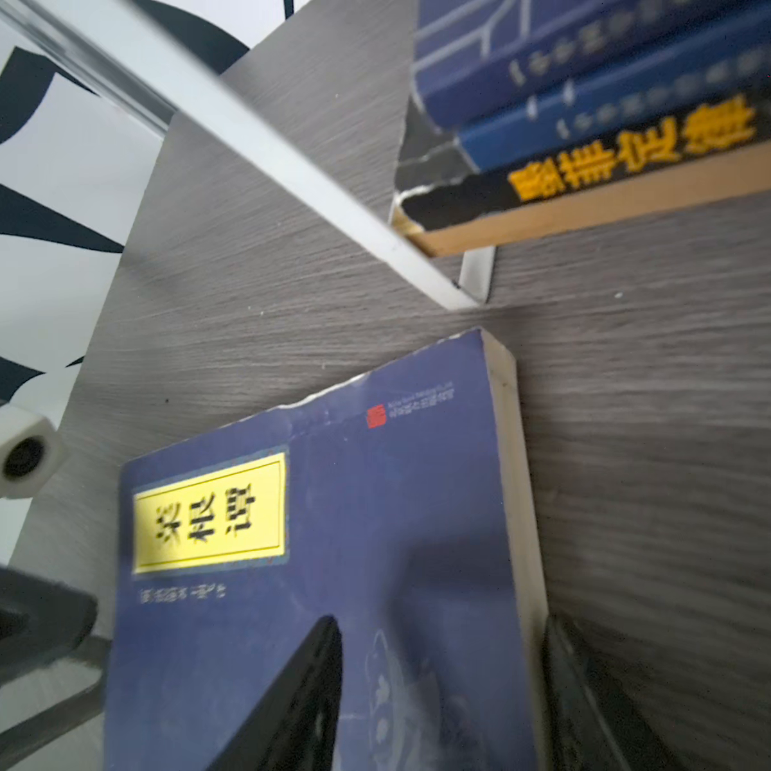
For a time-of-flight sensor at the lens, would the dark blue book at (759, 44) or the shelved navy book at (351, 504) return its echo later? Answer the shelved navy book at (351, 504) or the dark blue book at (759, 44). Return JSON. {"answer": "the shelved navy book"}
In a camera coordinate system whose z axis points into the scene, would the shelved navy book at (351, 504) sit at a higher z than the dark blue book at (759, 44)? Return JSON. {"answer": "yes"}
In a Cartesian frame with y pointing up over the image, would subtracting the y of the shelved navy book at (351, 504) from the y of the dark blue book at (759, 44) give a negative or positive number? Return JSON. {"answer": "positive"}
